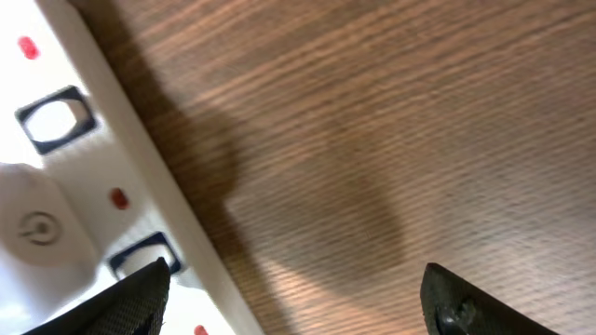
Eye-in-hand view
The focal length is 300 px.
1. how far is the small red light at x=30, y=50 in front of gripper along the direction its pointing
28 millimetres
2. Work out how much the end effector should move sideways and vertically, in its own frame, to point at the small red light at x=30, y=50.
Left by 83 millimetres, up by 65 millimetres
